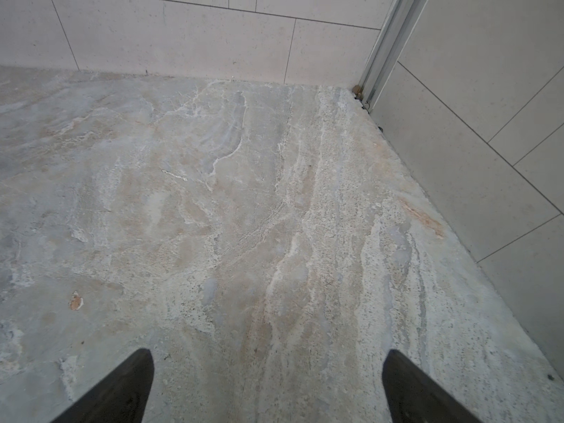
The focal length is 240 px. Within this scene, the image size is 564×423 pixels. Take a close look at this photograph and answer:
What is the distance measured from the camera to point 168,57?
1.176 ft

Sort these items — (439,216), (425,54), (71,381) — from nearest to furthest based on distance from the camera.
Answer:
(71,381) < (439,216) < (425,54)

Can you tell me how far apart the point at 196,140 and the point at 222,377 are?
0.228 metres

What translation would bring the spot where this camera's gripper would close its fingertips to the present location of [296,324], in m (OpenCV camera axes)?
(0.019, 0.021, 0.081)

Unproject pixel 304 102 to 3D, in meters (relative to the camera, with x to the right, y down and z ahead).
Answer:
(0.031, -0.154, 0.379)

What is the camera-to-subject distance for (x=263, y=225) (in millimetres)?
219

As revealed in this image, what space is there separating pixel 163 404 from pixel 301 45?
1.493 feet

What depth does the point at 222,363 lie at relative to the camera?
0.144m

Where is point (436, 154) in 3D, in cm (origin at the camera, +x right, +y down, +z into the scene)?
(21.8, -7.4, 36.4)

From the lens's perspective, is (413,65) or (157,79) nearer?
(157,79)

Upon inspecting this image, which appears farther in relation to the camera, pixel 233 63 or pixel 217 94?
pixel 233 63

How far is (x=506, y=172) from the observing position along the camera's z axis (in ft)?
0.946

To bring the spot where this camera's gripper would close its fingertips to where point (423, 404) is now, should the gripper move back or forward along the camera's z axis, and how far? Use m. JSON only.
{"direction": "back", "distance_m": 0.022}

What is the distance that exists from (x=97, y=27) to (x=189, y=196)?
0.932 ft

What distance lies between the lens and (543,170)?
0.854 feet

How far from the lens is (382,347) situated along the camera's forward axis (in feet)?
0.575

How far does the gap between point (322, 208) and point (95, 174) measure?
222mm

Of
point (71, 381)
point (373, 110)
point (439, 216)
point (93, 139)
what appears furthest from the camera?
point (373, 110)

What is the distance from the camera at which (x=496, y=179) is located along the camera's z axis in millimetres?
297

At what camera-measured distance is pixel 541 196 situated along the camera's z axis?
0.856ft

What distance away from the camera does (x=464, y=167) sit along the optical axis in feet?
1.079

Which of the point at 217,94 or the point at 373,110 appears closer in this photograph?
the point at 217,94

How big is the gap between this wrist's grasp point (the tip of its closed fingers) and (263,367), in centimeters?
7.0

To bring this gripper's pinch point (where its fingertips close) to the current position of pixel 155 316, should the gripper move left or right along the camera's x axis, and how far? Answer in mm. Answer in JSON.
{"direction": "left", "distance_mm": 78}

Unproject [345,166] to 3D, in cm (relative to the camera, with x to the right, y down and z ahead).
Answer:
(7.5, -5.0, 30.0)

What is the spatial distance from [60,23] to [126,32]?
0.075 metres

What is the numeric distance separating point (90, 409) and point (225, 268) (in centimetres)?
12.8
